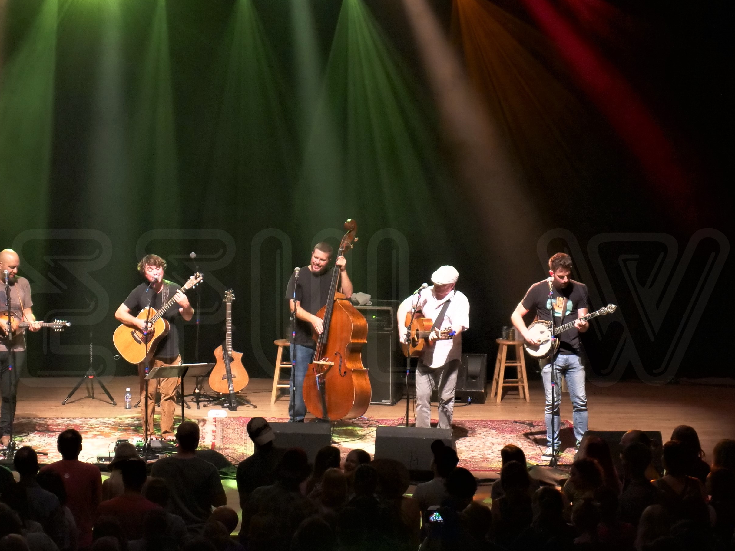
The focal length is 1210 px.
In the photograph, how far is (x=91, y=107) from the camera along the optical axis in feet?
47.0

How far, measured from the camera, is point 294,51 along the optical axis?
14456mm

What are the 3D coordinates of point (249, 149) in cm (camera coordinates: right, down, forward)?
(-143, -153, 1463)

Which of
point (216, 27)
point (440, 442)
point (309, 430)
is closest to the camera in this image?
point (440, 442)

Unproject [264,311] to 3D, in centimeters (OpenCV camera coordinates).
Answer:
(-126, 44, 1478)

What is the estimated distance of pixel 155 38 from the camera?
14247 mm

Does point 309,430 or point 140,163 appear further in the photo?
point 140,163

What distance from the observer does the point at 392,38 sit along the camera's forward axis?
14.5 meters

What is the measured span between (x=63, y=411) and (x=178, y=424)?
148cm

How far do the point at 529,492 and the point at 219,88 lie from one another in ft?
31.1

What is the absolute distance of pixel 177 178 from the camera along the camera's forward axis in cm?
1455

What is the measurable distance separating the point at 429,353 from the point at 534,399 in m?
3.97

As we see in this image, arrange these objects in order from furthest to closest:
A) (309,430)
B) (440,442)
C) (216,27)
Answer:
1. (216,27)
2. (309,430)
3. (440,442)

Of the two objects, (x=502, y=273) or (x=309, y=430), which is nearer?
(x=309, y=430)

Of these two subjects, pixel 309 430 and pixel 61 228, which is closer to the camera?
pixel 309 430

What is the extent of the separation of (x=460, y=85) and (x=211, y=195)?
129 inches

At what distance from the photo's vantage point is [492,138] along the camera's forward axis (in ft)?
48.6

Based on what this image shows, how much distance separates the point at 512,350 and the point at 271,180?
11.5 feet

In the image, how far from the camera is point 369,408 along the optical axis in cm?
1309

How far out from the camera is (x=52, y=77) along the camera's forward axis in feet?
46.5

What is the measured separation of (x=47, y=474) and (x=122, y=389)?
7.87m

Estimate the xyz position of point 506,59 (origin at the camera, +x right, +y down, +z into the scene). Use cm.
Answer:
(164, -258, 1461)

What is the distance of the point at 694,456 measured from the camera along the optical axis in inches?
273
